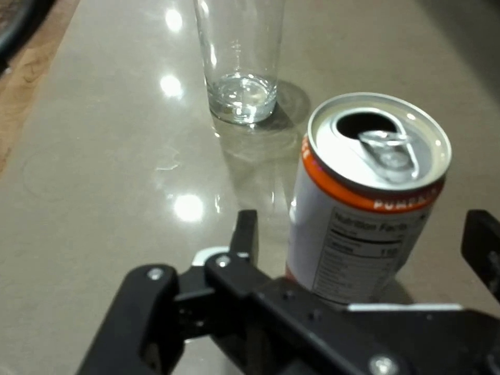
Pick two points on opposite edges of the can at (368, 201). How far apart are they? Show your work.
Actual span ≈ 5.5 cm
Edges: (296, 177), (427, 221)
Apparent span = √((427 - 296)² + (221 - 177)²) = 138 px
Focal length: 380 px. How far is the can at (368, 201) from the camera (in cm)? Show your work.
Distance = focal length × actual span / apparent span = 380 × 5.5 / 138 = 15.1 cm
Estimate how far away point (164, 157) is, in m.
0.31
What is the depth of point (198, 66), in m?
0.40
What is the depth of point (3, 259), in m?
0.24
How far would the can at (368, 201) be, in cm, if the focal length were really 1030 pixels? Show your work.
Distance = focal length × actual span / apparent span = 1030 × 5.5 / 138 = 41.1 cm
